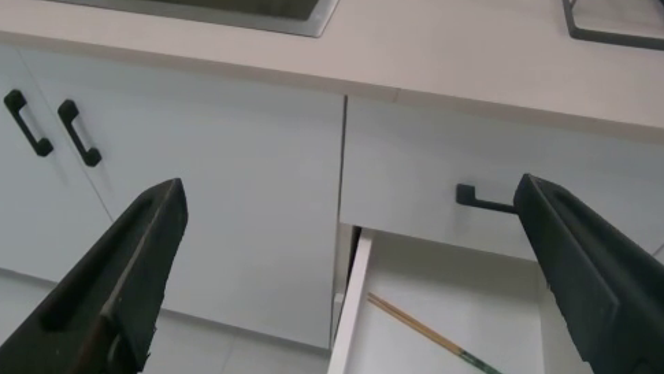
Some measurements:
Is the spot at (230, 210) set back farther from the camera than the spot at (615, 129)?
(A) Yes
(B) No
A
Given the spot at (652, 28) and the spot at (520, 67), return the one farther from the camera.
(A) the spot at (520, 67)
(B) the spot at (652, 28)
B
From where the camera stands, is the spot at (332, 73) or the spot at (449, 28) closer?
(A) the spot at (332, 73)
(B) the spot at (449, 28)
A
Estimate the distance between the camera and the spot at (151, 40).
(A) 397 centimetres
(B) 93 centimetres
(C) 45 centimetres
(D) 192 centimetres
C
I'd like to know the distance between the spot at (520, 67) and the spot at (230, 210).
(A) 82 centimetres
(B) 40 centimetres
B
What's the 3D distance the spot at (652, 28) to the spot at (332, 73)?
(A) 22 centimetres
(B) 38 centimetres
B
